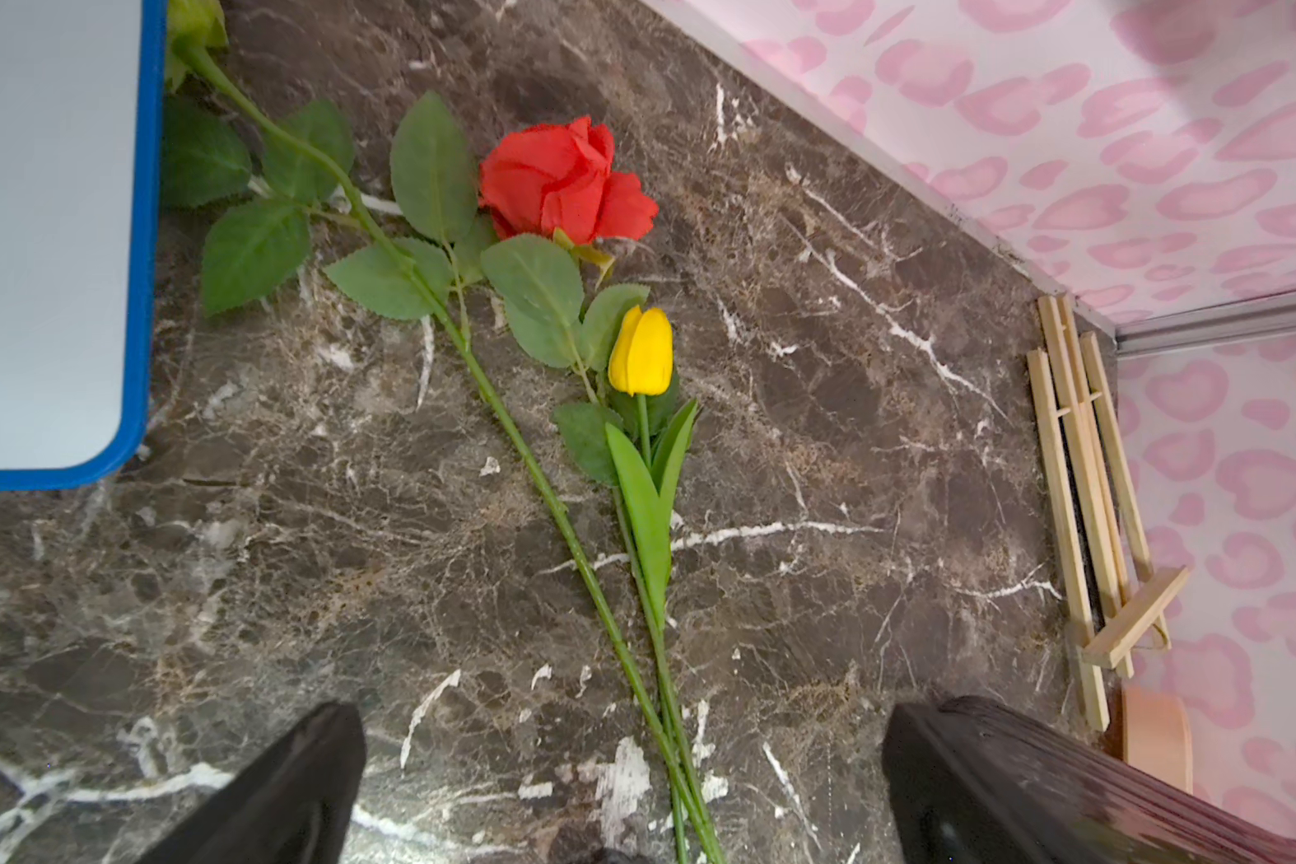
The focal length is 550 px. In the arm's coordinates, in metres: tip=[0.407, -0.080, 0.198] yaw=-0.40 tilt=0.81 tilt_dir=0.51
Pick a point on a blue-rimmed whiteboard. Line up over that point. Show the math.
Blue-rimmed whiteboard: pixel (6, 26)
Going straight down, the gripper lands at: (401, 590)
Offset right in the picture ≈ -0.133 m
Offset up in the picture ≈ 0.177 m
Picture right, in the arm's axes = (cos(yaw), sin(yaw)) = (cos(-0.40), sin(-0.40)) = (0.921, -0.389)
Picture up, in the arm's axes = (-sin(yaw), cos(yaw)) = (0.389, 0.921)
Move = offset right * picture right + offset up * picture up = -0.133 * (0.921, -0.389) + 0.177 * (0.389, 0.921) = (-0.054, 0.215) m
Target = tip + move = (0.407, -0.080) + (-0.054, 0.215) = (0.353, 0.135) m
Length of the move = sqrt((-0.054)^2 + 0.215^2) = 0.222 m
Lined up before the move (within 0.02 m)? 0.222 >= 0.02, so no
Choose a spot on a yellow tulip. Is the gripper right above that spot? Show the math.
Yellow tulip: pixel (642, 352)
Going straight down, the gripper lands at: (401, 590)
Offset right in the picture ≈ 0.106 m
Offset up in the picture ≈ 0.109 m
Picture right, in the arm's axes = (cos(yaw), sin(yaw)) = (cos(-0.40), sin(-0.40)) = (0.921, -0.389)
Picture up, in the arm's axes = (-sin(yaw), cos(yaw)) = (0.389, 0.921)
Move = offset right * picture right + offset up * picture up = 0.106 * (0.921, -0.389) + 0.109 * (0.389, 0.921) = (0.140, 0.059) m
Target = tip + move = (0.407, -0.080) + (0.140, 0.059) = (0.547, -0.021) m
Length of the move = sqrt(0.140^2 + 0.059^2) = 0.152 m
Lined up (within 0.02 m)? 0.152 >= 0.02, so no
